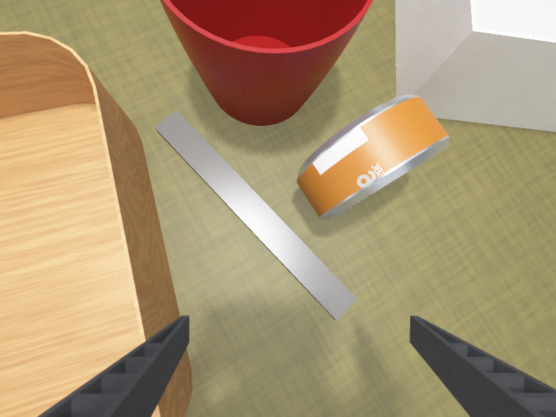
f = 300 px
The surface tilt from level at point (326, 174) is 56 degrees.
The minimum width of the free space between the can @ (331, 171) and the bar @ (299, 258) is 2.2 cm.
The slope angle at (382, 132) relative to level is 12 degrees.
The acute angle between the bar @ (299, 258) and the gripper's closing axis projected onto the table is 46 degrees.
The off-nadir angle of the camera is 13 degrees.
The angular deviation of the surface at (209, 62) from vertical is 7 degrees.
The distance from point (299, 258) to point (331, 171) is 7.5 cm.
